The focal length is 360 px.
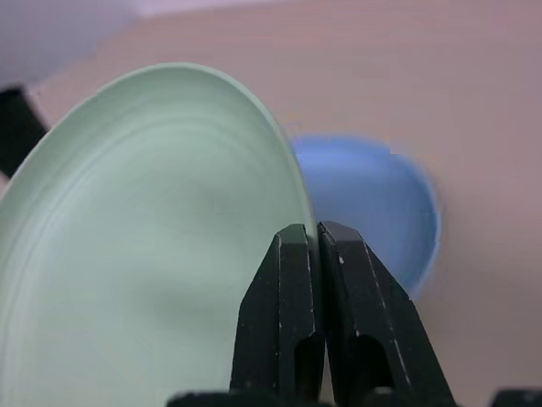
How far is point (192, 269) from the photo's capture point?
0.139 meters

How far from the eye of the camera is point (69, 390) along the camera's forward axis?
15.2 cm

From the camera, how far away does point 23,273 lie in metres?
0.179

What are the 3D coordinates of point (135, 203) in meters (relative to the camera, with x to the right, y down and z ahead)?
(-0.064, 0.000, 0.167)

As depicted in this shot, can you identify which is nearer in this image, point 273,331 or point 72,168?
point 273,331

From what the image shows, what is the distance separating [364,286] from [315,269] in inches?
0.48

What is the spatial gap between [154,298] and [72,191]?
0.081 meters

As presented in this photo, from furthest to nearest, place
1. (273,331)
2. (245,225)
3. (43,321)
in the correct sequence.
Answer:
(43,321) → (245,225) → (273,331)

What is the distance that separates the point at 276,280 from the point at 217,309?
62 millimetres

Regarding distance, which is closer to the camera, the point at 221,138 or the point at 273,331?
the point at 273,331

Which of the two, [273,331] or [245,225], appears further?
[245,225]

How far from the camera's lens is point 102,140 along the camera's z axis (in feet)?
0.584

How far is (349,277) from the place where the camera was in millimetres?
72

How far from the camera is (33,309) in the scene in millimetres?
174

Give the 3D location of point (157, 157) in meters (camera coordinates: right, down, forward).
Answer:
(-0.052, -0.021, 0.164)

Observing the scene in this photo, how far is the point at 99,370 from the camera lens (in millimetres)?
150

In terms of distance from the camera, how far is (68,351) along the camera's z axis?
0.529ft

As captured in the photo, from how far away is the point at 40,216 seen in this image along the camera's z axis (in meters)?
0.184

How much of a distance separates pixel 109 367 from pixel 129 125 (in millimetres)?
108

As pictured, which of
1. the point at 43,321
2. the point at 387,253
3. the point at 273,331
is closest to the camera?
the point at 273,331

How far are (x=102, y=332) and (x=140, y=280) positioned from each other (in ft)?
0.100

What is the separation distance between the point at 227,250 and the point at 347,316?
7.4 cm

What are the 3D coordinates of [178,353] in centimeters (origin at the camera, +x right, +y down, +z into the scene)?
(-3.3, 5.4, 13.0)
